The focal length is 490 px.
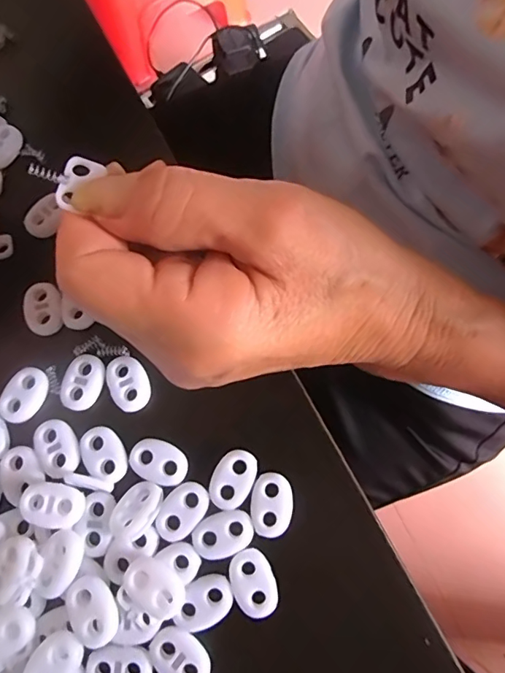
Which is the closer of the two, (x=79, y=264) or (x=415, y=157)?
(x=79, y=264)

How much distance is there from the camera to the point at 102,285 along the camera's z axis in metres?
0.134

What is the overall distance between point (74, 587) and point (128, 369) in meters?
0.079

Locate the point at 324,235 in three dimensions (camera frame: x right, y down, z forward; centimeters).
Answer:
(2.0, -2.9, 13.8)

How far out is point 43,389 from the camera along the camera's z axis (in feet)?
0.640

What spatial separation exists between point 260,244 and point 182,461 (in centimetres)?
9.5

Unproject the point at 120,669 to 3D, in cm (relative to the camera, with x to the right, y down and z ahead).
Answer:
(-4.5, 11.5, 16.8)

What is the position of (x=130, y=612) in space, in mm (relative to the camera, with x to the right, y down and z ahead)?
(-42, 96, 168)

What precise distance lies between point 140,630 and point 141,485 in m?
0.049

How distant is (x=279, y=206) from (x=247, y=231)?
1.2 cm

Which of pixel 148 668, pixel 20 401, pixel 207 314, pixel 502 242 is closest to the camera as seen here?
pixel 207 314

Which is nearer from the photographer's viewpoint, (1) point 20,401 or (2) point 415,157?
(1) point 20,401

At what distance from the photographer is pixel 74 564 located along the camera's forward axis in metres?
0.170

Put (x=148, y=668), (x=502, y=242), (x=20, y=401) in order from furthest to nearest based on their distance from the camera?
(x=502, y=242)
(x=20, y=401)
(x=148, y=668)

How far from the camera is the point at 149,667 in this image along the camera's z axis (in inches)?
6.66

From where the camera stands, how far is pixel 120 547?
17.8cm

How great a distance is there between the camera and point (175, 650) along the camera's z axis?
0.555 feet

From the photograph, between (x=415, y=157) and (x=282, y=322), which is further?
(x=415, y=157)

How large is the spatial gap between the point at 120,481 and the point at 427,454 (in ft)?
0.876

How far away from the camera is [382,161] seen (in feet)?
0.860

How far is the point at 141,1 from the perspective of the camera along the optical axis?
3.300 feet

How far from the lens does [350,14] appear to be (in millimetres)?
295
